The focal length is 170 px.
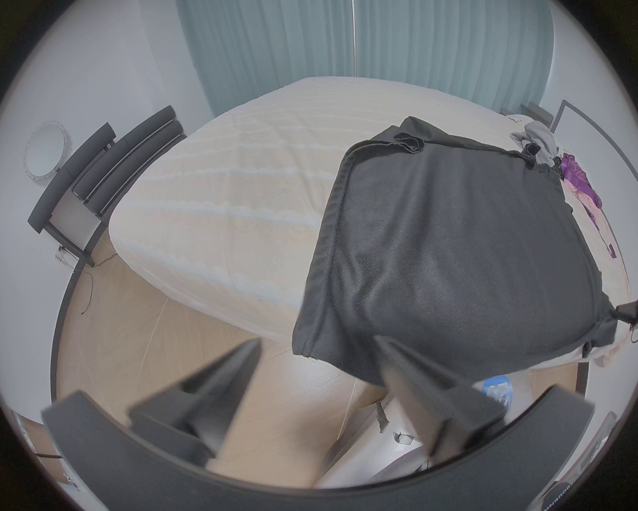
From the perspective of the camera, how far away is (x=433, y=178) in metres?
0.177

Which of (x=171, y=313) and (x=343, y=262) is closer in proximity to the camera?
(x=343, y=262)

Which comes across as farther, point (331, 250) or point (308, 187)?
point (308, 187)

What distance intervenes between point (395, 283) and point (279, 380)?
0.563 m

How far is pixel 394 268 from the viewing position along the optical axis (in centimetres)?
12.9

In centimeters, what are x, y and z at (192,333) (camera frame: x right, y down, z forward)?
(-48.7, 30.3, 53.8)

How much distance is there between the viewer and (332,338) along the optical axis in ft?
0.379

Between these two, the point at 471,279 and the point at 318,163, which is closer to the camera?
the point at 471,279

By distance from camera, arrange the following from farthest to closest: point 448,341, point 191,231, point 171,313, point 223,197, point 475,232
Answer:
point 171,313
point 223,197
point 191,231
point 475,232
point 448,341

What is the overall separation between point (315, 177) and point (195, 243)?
0.160 m

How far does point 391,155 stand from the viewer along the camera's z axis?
0.210 metres

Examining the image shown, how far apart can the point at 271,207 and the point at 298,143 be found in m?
0.149

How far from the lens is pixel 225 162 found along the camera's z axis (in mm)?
240

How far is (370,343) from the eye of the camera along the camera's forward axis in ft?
0.380

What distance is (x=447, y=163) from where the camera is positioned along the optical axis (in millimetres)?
190

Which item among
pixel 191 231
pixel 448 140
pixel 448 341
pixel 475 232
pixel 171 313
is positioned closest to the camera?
pixel 448 341

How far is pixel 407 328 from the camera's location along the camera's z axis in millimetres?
109

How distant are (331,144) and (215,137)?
29.8 cm

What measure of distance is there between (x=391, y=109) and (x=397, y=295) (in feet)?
1.571

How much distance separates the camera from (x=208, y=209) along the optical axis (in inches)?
7.30

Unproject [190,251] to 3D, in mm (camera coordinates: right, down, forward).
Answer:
(-141, -5, 163)

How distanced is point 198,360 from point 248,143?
70.1cm

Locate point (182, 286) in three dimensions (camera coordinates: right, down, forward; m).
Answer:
(-0.181, 0.042, 0.189)
